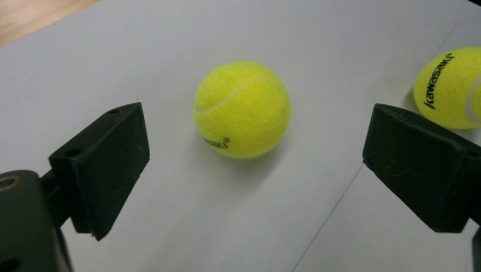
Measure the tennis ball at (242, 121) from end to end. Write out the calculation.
Actual size: about 6.0 cm
Endpoints: (242, 61), (242, 158)
Size in the image = 158 - 61 = 97 px
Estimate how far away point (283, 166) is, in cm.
19.1
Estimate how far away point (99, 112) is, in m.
0.196
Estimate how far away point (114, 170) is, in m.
0.073
